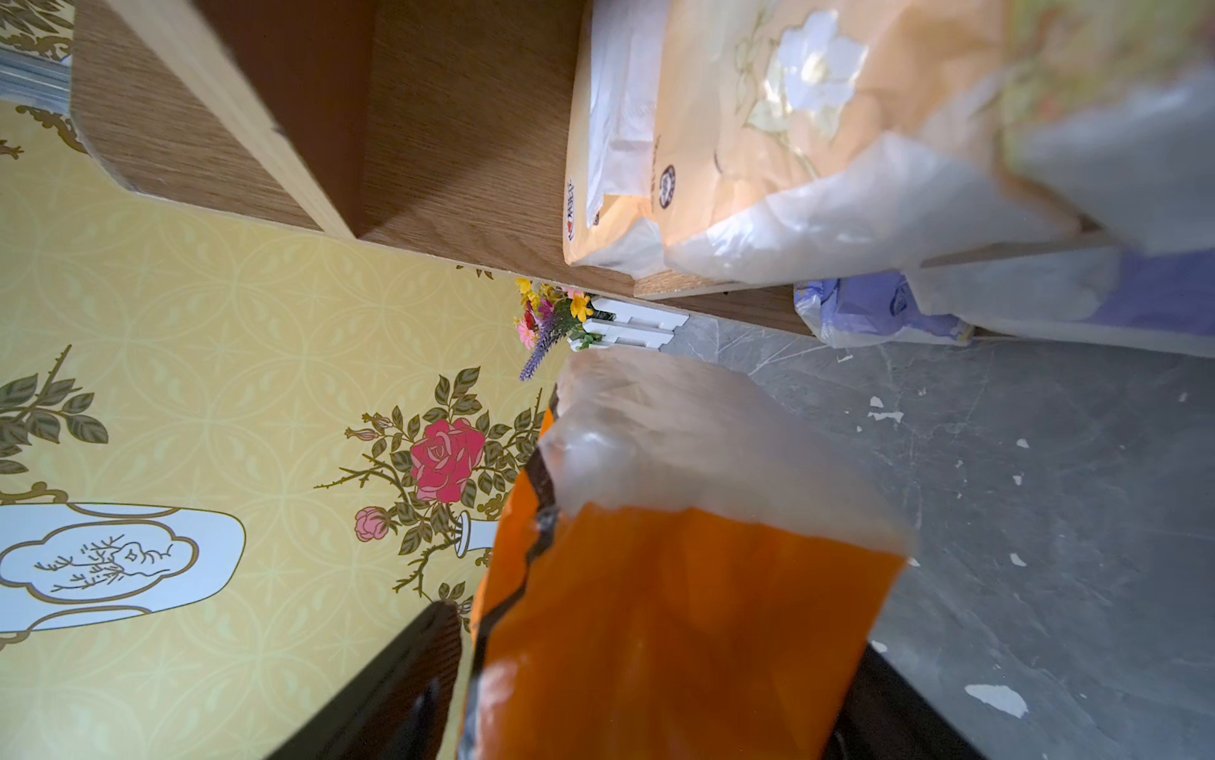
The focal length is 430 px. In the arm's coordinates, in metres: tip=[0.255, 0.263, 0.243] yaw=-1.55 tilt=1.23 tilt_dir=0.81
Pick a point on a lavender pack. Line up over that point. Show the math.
Lavender pack: at (873, 309)
Going straight down, the gripper lands at: (1082, 566)
Error right in the image ~ -0.039 m
Error up in the image ~ 0.122 m
Image right, in the arm's axes = (cos(yaw), sin(yaw)) = (cos(-1.55), sin(-1.55)) = (0.021, -1.000)
Image up, in the arm's axes = (-sin(yaw), cos(yaw)) = (1.000, 0.021)
Move = error right * image right + error up * image up = -0.039 * (0.021, -1.000) + 0.122 * (1.000, 0.021) = (0.121, 0.042) m
Goal = tip + move = (0.255, 0.263) + (0.121, 0.042) = (0.376, 0.305) m
Distance to move = sqrt(0.121**2 + 0.042**2) = 0.128 m
Already lined up (within 0.02 m)? 0.128 >= 0.02, so no
